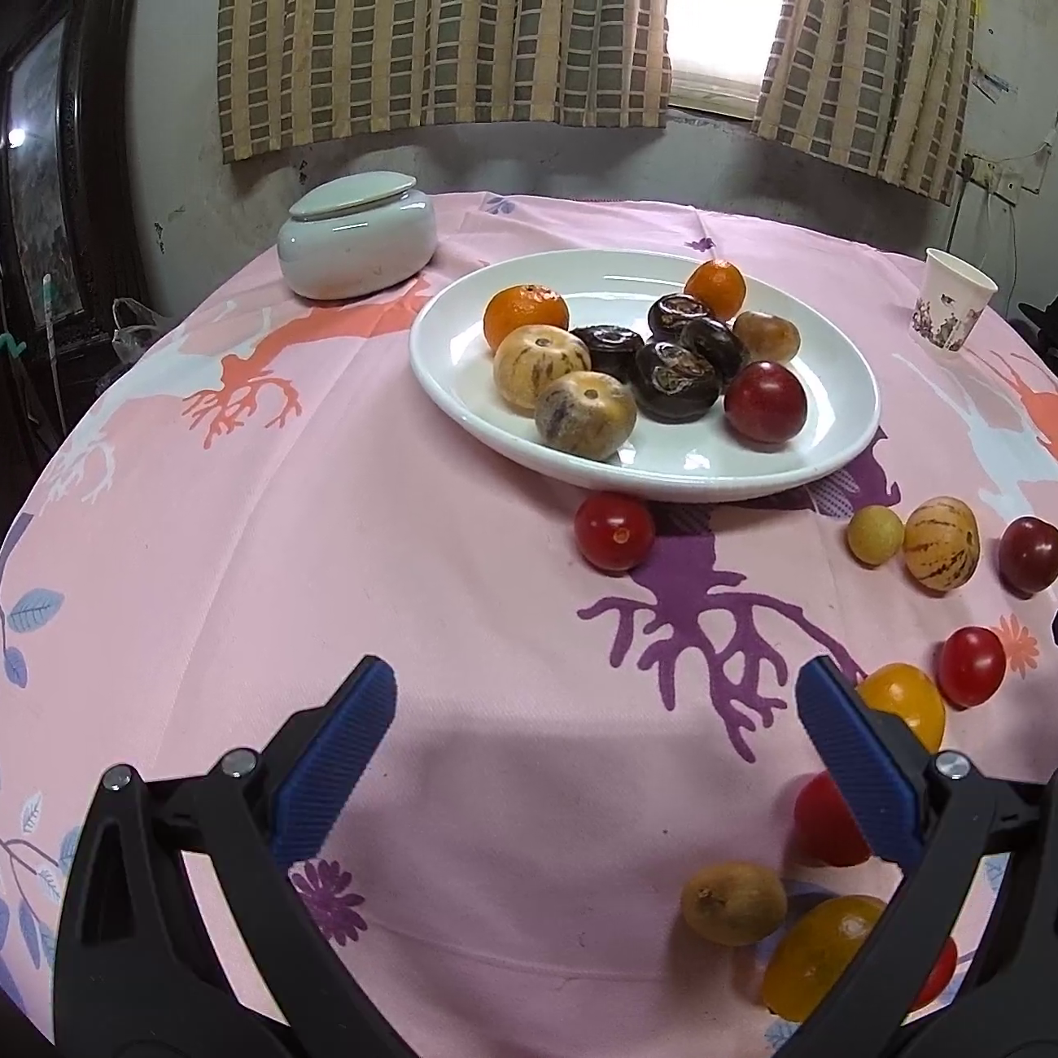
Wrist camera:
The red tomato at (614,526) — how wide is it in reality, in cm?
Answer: Probably around 2.8 centimetres.
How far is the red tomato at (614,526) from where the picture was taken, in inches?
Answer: The depth is 6.9 inches.
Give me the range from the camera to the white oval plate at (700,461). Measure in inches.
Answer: 8.7 inches or so.
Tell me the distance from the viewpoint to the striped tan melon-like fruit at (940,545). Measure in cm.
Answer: 17.3 centimetres.
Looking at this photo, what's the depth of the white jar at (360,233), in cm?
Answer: That's 29.5 centimetres.
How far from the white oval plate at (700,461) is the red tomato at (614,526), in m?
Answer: It's about 0.068 metres.
